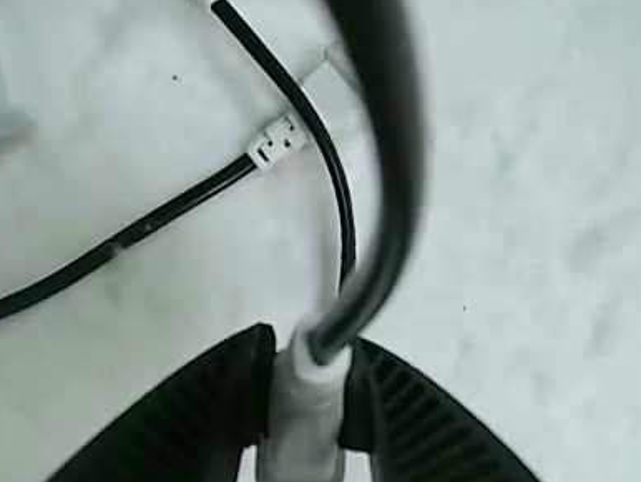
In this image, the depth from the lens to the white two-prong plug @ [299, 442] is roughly 12.7 cm.
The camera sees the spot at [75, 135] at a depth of 21.7 cm.
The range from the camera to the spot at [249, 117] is 21.8 cm.
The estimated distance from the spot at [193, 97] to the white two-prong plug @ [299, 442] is 12.4 cm.
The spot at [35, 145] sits 21.7 cm from the camera.
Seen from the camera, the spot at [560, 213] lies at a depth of 21.2 cm.
